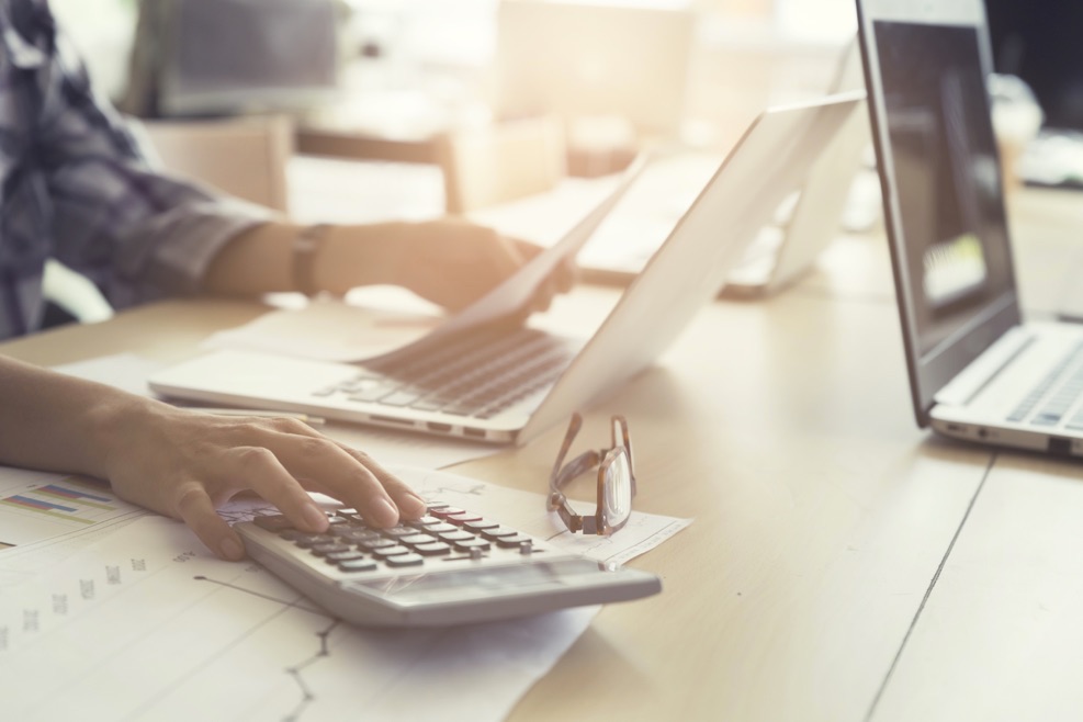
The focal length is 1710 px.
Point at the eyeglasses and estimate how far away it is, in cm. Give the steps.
Position in the image: (607, 481)
Edges: (589, 533), (612, 417)
Apparent span = √((612 - 589)² + (533 - 417)²) = 118 px
Real span ≈ 5.4 cm
Depth = focal length × real span / apparent span = 1710 × 5.4 / 118 = 78.3 cm
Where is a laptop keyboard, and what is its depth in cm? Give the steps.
Position in the image: (465, 374)
Edges: (314, 394), (575, 352)
Apparent span = √((575 - 314)² + (394 - 352)²) = 264 px
Real span ≈ 14.6 cm
Depth = focal length × real span / apparent span = 1710 × 14.6 / 264 = 94.6 cm
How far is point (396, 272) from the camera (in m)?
1.10
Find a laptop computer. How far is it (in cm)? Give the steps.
Position in the image: (529, 359)
Edges: (161, 392), (858, 101)
Apparent span = √((858 - 161)² + (392 - 101)²) = 755 px
Real span ≈ 40.7 cm
Depth = focal length × real span / apparent span = 1710 × 40.7 / 755 = 92.2 cm
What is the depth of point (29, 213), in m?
1.27
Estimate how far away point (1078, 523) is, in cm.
80.9
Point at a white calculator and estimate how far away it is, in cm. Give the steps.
Position in the image: (433, 568)
Edges: (249, 552), (661, 588)
Apparent span = √((661 - 249)² + (588 - 552)²) = 414 px
Real span ≈ 16.3 cm
Depth = focal length × real span / apparent span = 1710 × 16.3 / 414 = 67.3 cm
